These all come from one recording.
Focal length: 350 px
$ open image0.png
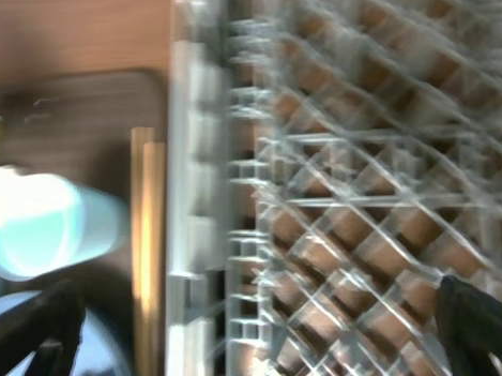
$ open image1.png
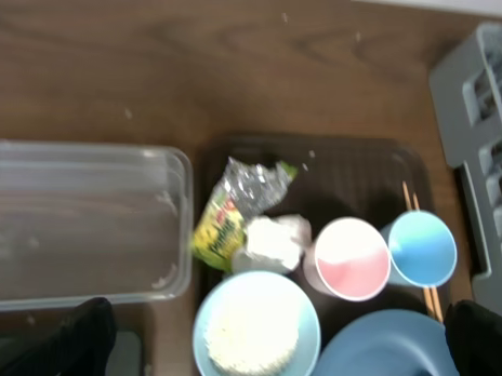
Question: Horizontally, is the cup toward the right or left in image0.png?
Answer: left

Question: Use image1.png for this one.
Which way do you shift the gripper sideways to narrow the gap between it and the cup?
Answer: right

